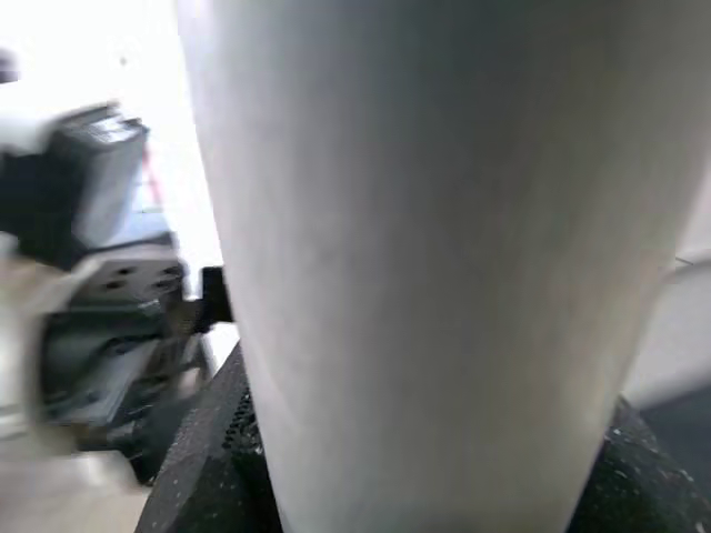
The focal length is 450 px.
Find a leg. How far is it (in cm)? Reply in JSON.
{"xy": [433, 255], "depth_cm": 4.2}
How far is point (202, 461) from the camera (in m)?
0.06
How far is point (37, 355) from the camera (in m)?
0.12
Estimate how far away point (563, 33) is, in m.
0.04
